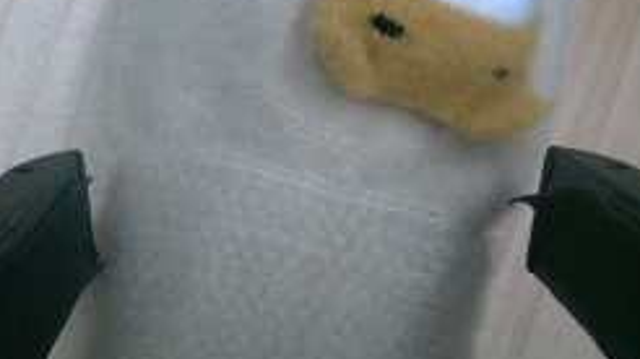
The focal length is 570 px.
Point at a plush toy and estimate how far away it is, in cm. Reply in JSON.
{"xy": [425, 22], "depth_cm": 8.5}
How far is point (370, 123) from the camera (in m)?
0.084
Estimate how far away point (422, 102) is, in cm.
8.6
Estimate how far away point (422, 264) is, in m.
0.085
